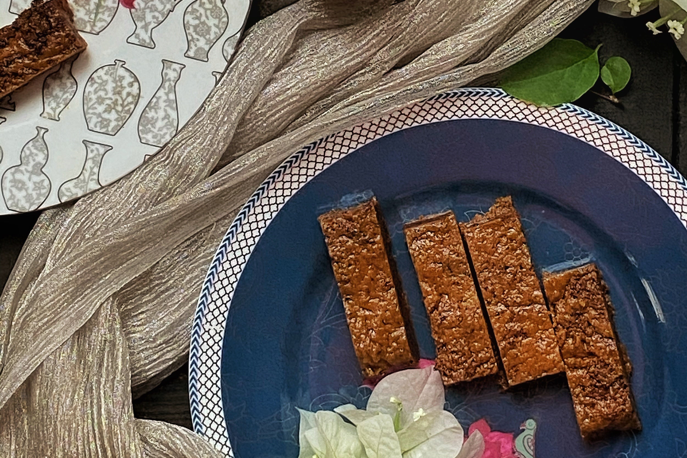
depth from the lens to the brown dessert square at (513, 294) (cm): 62.2
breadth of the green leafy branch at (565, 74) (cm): 2.5
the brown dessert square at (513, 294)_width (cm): 2.3
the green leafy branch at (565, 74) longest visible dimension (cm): 5.3
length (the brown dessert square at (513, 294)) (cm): 7.1
